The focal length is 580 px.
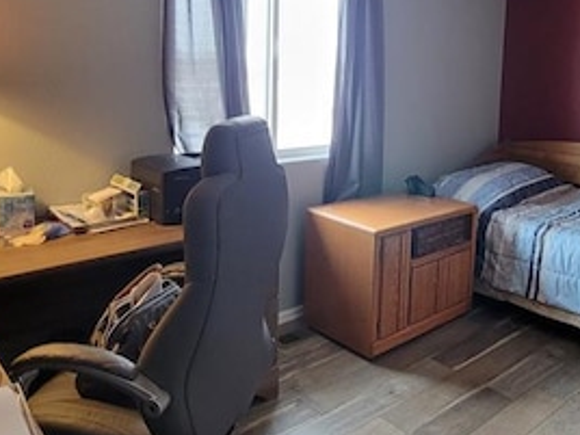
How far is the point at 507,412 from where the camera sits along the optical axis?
8.00ft

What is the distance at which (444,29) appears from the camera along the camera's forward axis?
3.56 m

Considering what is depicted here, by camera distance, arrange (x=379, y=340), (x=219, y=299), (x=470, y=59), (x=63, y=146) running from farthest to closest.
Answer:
1. (x=470, y=59)
2. (x=379, y=340)
3. (x=63, y=146)
4. (x=219, y=299)

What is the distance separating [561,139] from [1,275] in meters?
3.41

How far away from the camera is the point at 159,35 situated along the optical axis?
245cm

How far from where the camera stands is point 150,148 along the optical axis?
2.56 metres

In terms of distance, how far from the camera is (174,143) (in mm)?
2574

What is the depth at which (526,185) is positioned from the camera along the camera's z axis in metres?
3.44

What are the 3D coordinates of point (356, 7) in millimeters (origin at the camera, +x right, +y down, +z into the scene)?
(363, -1132, 2971)

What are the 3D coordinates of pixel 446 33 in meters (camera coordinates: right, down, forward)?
(1.04, -1.21, 3.59)

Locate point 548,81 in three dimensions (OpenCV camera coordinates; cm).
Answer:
(182, -95, 379)

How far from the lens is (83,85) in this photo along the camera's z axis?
7.61 feet

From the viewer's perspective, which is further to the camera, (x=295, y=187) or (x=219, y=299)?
(x=295, y=187)

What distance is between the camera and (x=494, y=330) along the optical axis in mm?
3131

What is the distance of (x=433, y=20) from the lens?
3.48 m

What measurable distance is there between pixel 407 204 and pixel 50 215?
175 centimetres

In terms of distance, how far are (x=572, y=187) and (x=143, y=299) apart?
305 cm

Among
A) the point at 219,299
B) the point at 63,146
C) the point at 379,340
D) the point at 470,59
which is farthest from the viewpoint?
the point at 470,59

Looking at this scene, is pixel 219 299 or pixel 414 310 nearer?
pixel 219 299

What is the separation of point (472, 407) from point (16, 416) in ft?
6.20

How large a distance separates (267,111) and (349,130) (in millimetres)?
477

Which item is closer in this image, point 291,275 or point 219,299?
point 219,299

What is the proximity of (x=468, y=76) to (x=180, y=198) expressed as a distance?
2.42 metres
